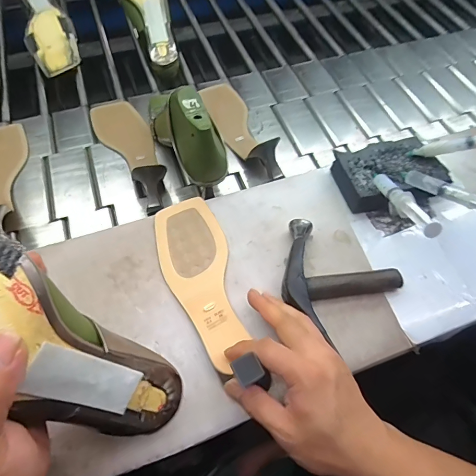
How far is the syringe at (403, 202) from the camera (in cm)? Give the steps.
Endpoints: (373, 181), (441, 230)
True span ≈ 8.9 cm
Span in the image = sqrt((441 - 373)^2 + (230 - 181)^2) = 84 px
Focal length ≈ 360 px
Depth = focal length * true span / span in the image = 360 * 8.9 / 84 = 38.1 cm
